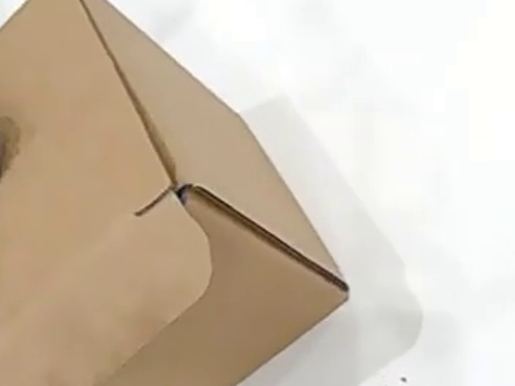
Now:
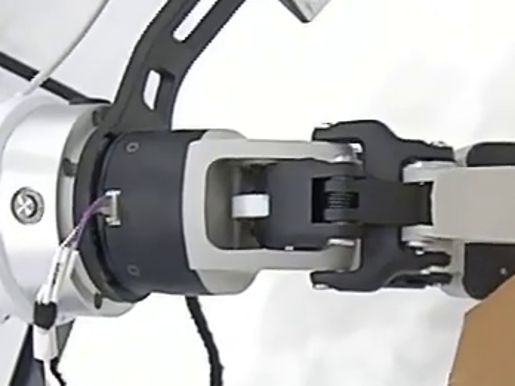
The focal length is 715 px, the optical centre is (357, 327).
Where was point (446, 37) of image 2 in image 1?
out of view
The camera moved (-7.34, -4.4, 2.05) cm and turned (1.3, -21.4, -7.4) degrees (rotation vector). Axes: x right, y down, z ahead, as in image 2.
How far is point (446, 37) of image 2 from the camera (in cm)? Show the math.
Same point in image 1: out of view, so can't triangulate
Estimated depth ≈ 36.8 cm
